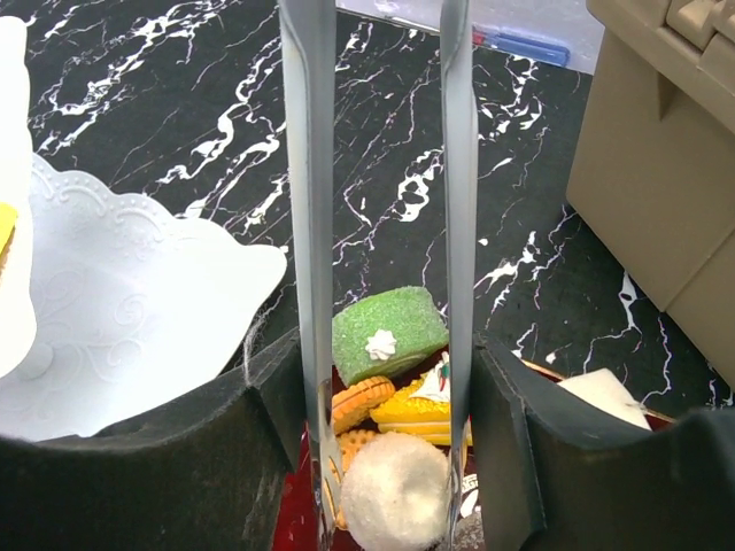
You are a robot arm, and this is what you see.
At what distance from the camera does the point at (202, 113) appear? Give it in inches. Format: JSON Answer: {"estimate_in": 16.9}
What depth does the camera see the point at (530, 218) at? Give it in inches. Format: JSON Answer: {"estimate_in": 13.3}
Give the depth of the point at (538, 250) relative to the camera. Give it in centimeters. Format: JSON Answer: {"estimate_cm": 32.4}
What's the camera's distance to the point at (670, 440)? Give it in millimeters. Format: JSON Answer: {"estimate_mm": 37}
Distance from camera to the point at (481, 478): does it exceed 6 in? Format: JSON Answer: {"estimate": false}
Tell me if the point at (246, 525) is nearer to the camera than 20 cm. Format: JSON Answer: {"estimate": true}
